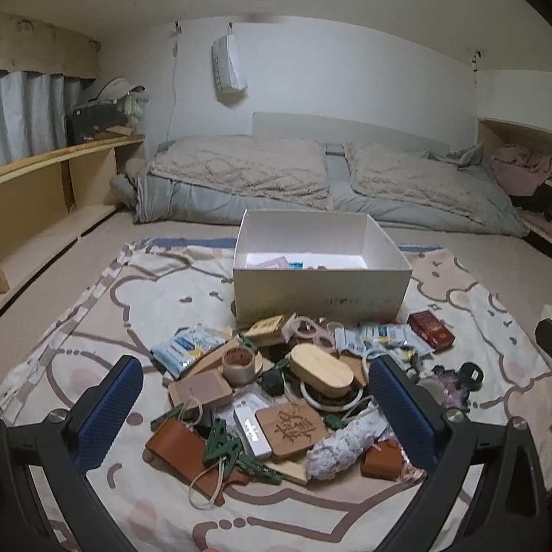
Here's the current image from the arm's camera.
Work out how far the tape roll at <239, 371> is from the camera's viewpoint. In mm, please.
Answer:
The depth is 330 mm.
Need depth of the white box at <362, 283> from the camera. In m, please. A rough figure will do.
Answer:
About 0.42 m from the camera.
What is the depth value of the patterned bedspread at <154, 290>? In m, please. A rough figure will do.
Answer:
0.54 m from the camera.
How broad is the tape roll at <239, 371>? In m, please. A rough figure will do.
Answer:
About 0.04 m across.
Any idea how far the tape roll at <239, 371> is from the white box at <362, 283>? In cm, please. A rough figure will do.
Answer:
I get 24 cm.
